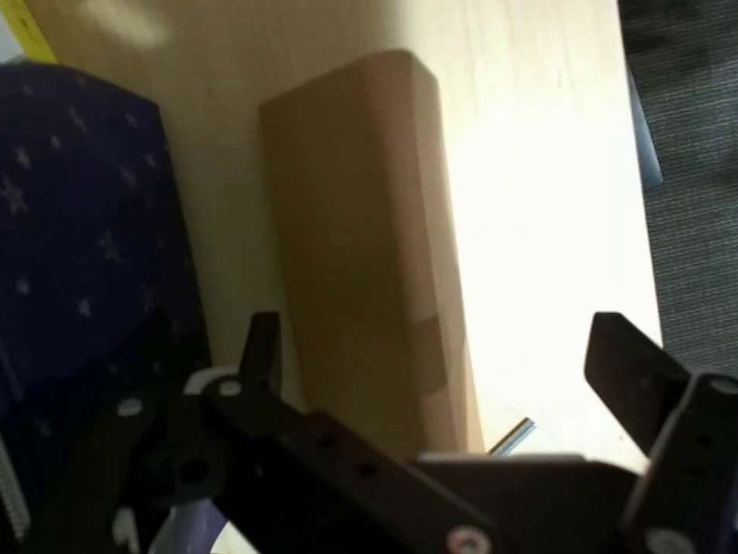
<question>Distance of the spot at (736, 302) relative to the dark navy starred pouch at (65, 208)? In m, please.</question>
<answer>The dark navy starred pouch at (65, 208) and the spot at (736, 302) are 1.216m apart.</answer>
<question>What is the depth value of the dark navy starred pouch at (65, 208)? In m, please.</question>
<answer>The dark navy starred pouch at (65, 208) appears at a camera distance of 0.137m.</answer>
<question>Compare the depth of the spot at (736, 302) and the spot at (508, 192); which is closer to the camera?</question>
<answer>Between the spot at (736, 302) and the spot at (508, 192), the one closer to the camera is the spot at (508, 192).</answer>
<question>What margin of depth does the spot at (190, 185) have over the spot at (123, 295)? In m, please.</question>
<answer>The spot at (190, 185) is farther from the camera than the spot at (123, 295) by 0.069m.</answer>
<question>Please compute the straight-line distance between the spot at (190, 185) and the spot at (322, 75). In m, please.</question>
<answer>The Euclidean distance from the spot at (190, 185) to the spot at (322, 75) measures 0.068m.</answer>
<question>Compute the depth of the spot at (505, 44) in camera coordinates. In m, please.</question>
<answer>The camera depth at the spot at (505, 44) is 0.228m.</answer>
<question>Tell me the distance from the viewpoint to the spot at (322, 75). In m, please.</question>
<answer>The photo places the spot at (322, 75) at a depth of 0.221m.</answer>
